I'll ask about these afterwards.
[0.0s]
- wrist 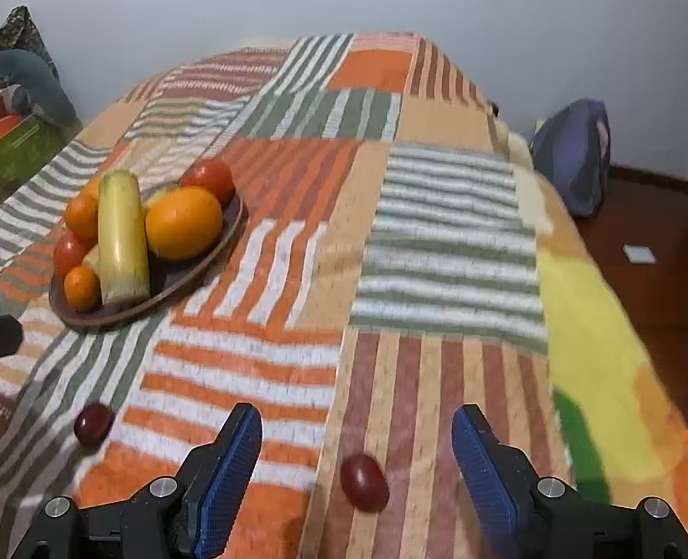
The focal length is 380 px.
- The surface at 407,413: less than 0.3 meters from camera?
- Yes.
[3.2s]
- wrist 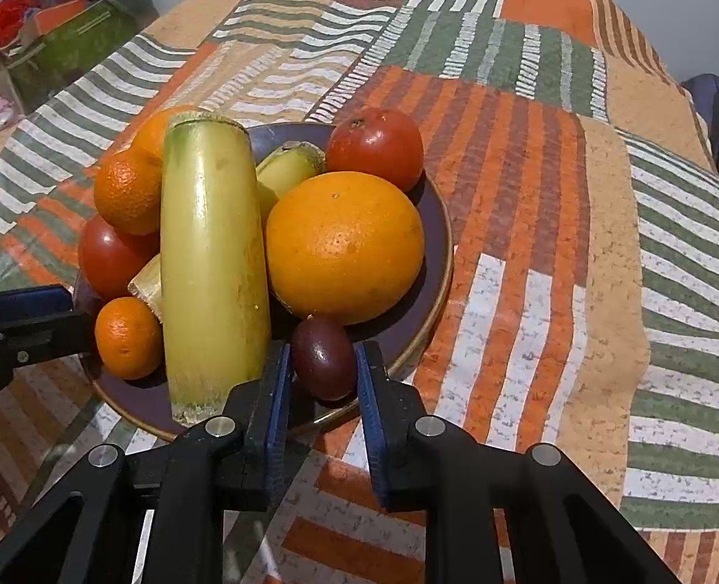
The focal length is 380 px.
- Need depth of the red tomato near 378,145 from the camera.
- 0.159 meters.
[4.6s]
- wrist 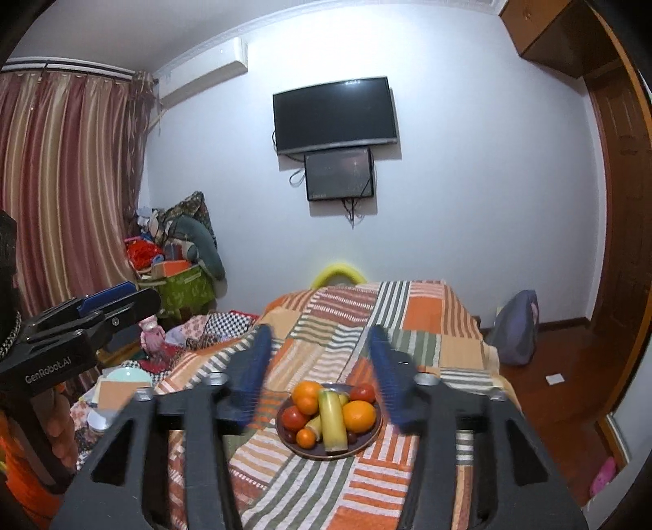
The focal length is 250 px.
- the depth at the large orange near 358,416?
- 0.367 meters.
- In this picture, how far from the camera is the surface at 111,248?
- 1.373 meters.
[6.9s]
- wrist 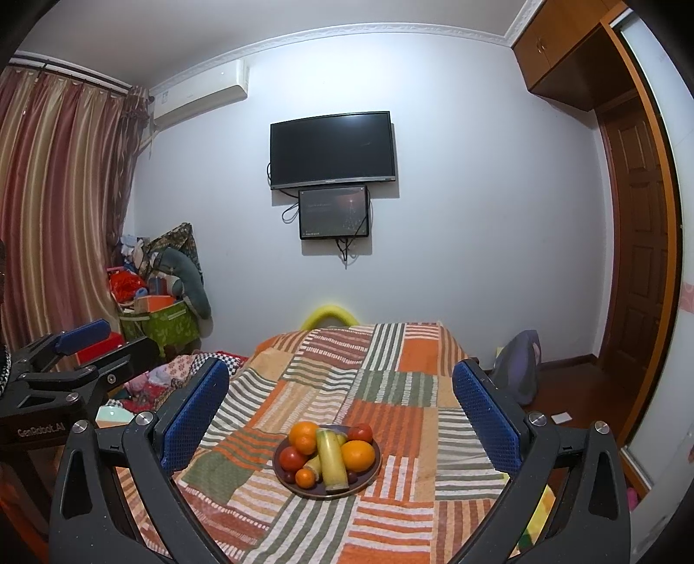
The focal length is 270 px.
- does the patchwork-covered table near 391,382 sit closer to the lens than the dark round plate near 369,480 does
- No.
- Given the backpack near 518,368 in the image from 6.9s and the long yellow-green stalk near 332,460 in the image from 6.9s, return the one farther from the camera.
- The backpack.
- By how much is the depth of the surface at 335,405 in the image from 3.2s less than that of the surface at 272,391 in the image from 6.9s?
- 0.521 meters.
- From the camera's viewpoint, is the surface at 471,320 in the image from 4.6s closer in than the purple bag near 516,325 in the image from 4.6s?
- Yes.
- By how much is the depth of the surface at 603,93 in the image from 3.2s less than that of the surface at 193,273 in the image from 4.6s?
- 1.393 meters.
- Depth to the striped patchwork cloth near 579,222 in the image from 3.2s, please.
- 0.179 meters.
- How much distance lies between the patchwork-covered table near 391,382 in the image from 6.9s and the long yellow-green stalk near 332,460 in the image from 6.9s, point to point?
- 0.344 meters.
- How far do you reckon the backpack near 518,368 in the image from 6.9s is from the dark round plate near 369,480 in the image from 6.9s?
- 1.345 meters.
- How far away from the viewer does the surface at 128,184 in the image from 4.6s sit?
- 1.575 meters.
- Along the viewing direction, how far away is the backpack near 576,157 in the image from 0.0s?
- 1.131 meters.
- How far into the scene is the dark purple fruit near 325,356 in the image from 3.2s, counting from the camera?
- 0.116 meters.
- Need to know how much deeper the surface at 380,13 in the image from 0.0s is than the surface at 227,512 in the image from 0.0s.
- 1.040 meters.
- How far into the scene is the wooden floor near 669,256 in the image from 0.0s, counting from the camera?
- 1.081 meters.
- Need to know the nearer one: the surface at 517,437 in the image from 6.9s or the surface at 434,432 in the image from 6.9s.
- The surface at 517,437 in the image from 6.9s.
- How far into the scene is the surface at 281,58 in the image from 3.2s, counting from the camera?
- 0.306 meters.
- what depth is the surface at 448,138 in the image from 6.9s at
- 1.344 meters.
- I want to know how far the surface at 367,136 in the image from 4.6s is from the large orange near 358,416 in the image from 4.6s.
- 1.371 meters.
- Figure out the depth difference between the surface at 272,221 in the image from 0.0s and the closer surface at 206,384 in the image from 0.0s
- 0.107 meters.
